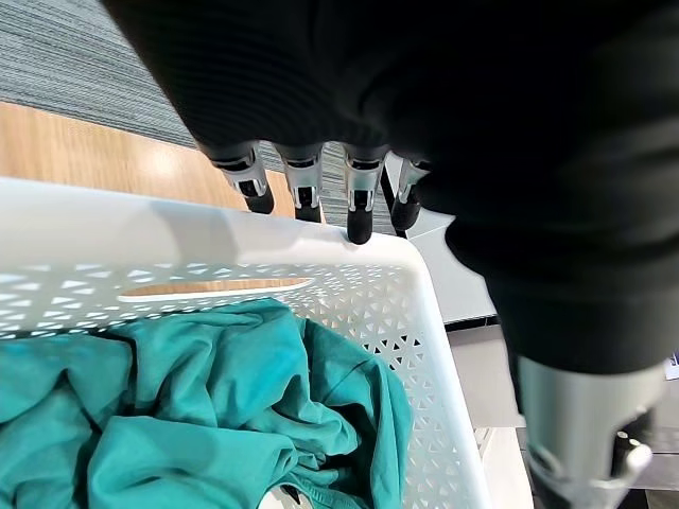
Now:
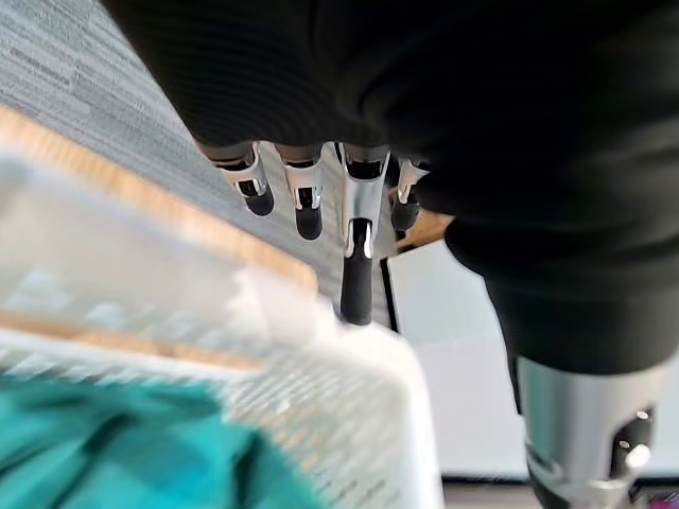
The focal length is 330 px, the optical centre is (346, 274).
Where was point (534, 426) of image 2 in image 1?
on the gripper
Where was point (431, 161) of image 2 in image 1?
on the gripper
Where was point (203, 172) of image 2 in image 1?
hidden
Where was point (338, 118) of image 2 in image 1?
on the gripper
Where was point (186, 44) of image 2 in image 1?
on the gripper
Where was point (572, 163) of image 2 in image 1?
on the gripper
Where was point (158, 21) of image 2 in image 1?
on the gripper
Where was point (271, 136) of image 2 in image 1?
on the gripper
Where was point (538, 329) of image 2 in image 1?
on the gripper
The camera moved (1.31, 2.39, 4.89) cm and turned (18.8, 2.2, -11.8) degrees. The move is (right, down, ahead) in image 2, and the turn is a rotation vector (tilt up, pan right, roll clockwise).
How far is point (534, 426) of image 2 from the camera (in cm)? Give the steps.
In image 1: it moves with the camera, so can't triangulate
Estimated depth ~ 7.7 cm
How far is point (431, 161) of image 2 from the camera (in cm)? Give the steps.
In image 1: it moves with the camera, so can't triangulate
Estimated depth ~ 6.1 cm
